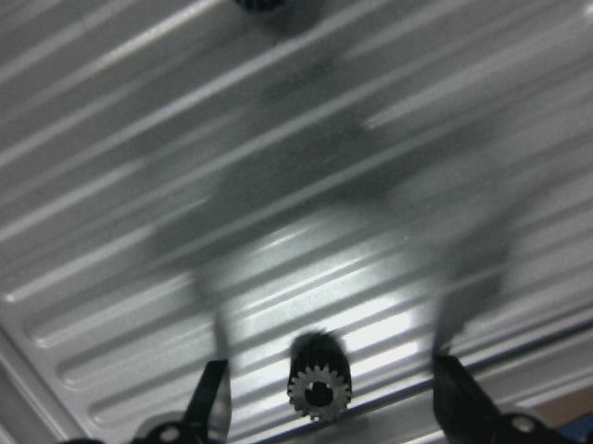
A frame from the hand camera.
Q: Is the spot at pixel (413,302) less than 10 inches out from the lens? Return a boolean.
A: true
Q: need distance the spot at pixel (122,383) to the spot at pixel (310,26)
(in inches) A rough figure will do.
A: 6 inches
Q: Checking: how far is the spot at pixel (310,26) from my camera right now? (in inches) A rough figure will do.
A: 5 inches
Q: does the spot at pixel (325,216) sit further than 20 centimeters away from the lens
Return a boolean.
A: false
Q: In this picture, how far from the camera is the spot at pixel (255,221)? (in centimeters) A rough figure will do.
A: 14 centimeters
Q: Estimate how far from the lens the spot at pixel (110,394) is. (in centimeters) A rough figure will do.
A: 16 centimeters
